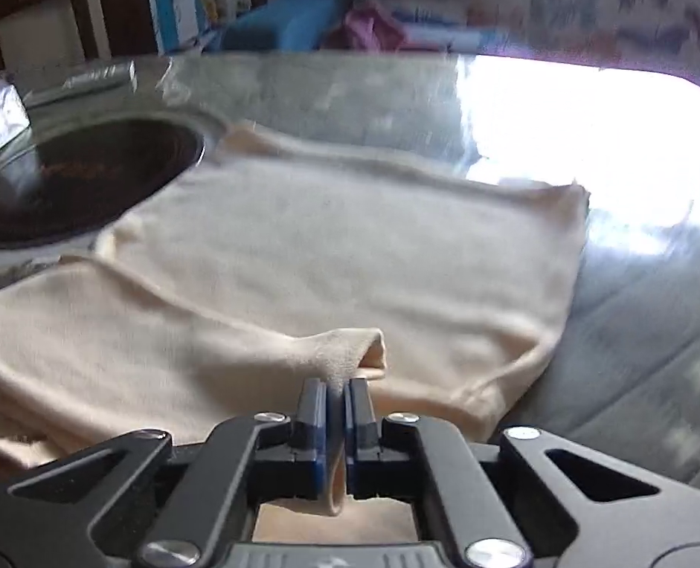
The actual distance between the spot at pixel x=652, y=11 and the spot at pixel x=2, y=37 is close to 260.3cm.
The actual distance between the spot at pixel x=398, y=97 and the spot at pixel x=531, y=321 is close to 33.2cm.
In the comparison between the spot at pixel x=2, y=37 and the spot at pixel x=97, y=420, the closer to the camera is the spot at pixel x=97, y=420.
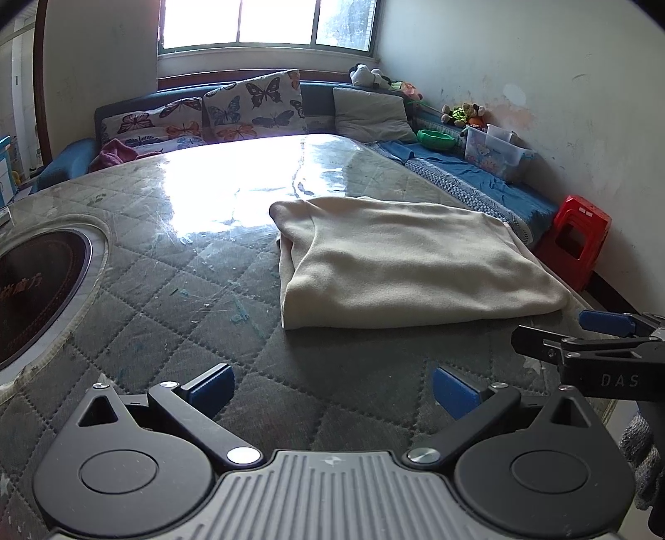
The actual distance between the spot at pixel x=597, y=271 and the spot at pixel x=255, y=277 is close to 197.1cm.
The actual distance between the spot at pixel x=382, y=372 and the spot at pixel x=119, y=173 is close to 53.0cm.
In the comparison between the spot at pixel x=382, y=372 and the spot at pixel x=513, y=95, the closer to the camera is the spot at pixel x=382, y=372.
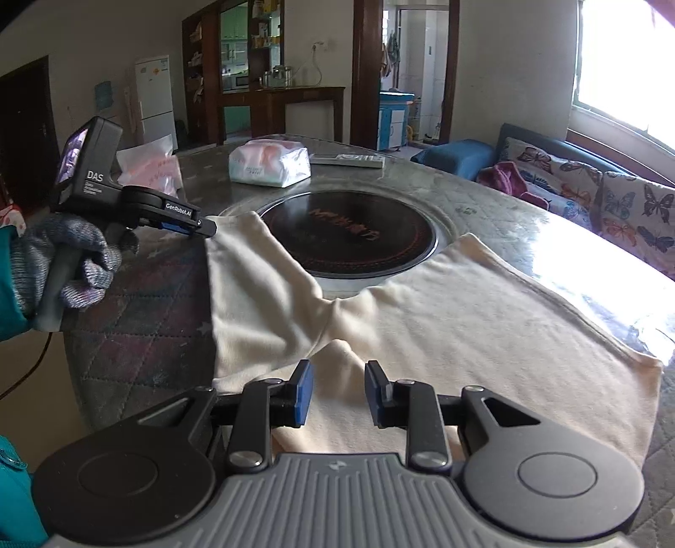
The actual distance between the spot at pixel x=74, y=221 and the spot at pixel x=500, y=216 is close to 55.0cm.
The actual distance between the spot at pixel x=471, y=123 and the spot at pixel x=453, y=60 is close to 43.8cm.
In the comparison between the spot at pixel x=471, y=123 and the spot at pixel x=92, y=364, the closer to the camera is the spot at pixel x=92, y=364.
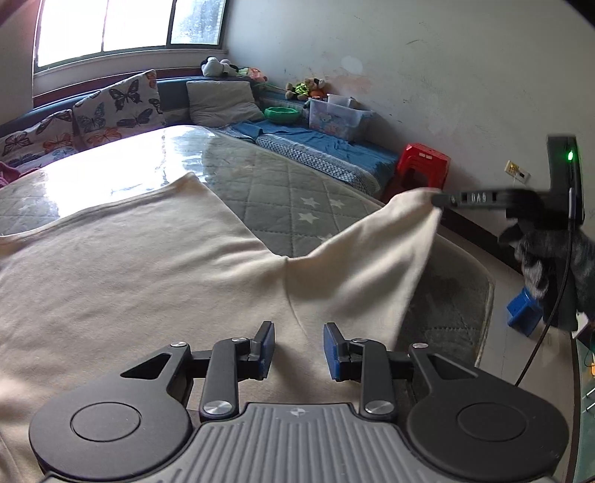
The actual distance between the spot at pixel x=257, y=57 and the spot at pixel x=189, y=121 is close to 105.2cm.
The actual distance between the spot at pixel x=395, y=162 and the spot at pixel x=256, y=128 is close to 94.1cm.
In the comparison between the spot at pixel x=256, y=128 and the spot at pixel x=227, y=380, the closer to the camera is the spot at pixel x=227, y=380.
